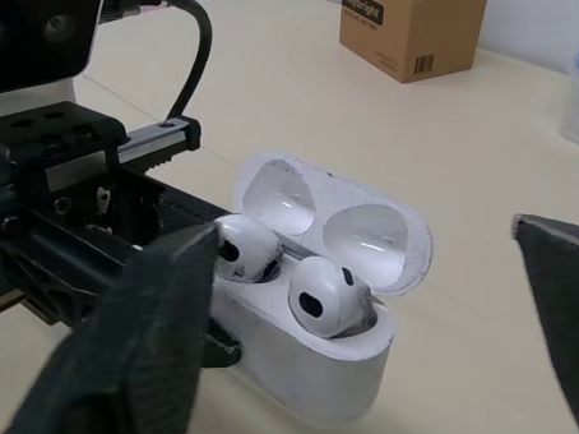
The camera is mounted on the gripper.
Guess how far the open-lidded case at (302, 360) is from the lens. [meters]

0.101 meters

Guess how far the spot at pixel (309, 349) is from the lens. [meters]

0.098 meters

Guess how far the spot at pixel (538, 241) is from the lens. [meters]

0.089 meters

